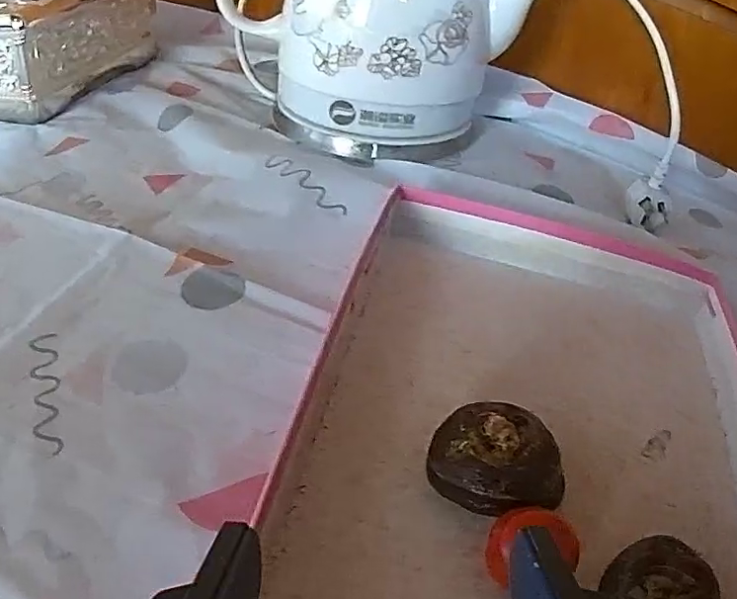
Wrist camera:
(1) I'd like the distance from the camera to pixel (x=632, y=380). Answer in centimeters.
Solution: 26.2 cm.
(2) Depth to pixel (x=59, y=487), please. Answer in centimeters.
Solution: 18.7 cm.
(3) Give me the range from the camera to pixel (x=112, y=371). Answer in centimeters.
Solution: 23.4 cm.
(4) In this picture, how far from the camera is pixel (x=414, y=36), in centimeters?
Solution: 35.3 cm.
(5) From this vantage point, how far off is pixel (x=576, y=441), in centimeters?
Solution: 23.0 cm.
(6) Checking: how far is pixel (x=121, y=273) from my camera right now, in centimeters?
Solution: 28.2 cm.
(7) What distance separates pixel (x=15, y=584) from the camera, in centimeters?
Solution: 15.4 cm.
